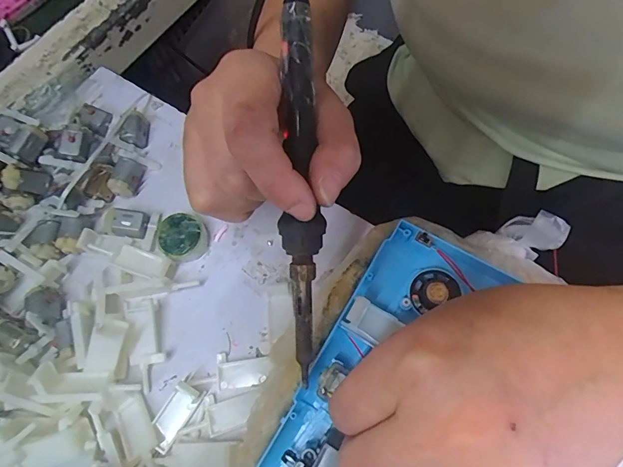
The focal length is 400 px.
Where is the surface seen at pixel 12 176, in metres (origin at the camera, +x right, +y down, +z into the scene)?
(-0.208, -0.039, 0.276)

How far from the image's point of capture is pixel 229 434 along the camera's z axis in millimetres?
243

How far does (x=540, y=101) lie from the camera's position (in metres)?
0.23

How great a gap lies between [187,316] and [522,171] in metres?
0.28

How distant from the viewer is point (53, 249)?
0.28m

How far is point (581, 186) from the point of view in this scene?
31.6 centimetres

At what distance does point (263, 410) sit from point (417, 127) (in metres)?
0.28

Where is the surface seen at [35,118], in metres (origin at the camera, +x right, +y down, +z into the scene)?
(-0.229, -0.095, 0.329)

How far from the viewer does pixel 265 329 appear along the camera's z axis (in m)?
0.27

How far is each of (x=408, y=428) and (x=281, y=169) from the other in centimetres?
10.6

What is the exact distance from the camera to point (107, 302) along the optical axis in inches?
10.37

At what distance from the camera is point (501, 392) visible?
0.411 ft

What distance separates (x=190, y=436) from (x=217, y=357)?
47 millimetres

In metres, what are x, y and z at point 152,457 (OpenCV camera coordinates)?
(-0.094, 0.132, 0.234)

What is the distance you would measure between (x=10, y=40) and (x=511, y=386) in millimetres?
470

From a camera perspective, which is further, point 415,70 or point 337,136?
point 415,70

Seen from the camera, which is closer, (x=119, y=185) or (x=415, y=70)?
(x=119, y=185)

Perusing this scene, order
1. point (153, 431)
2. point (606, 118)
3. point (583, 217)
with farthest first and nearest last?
point (583, 217)
point (153, 431)
point (606, 118)

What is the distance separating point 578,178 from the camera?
0.31m

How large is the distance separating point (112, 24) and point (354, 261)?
323 millimetres

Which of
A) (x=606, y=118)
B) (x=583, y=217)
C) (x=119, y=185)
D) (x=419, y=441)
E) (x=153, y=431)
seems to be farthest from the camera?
(x=583, y=217)

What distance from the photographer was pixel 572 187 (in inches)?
12.46

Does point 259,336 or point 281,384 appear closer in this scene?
point 281,384
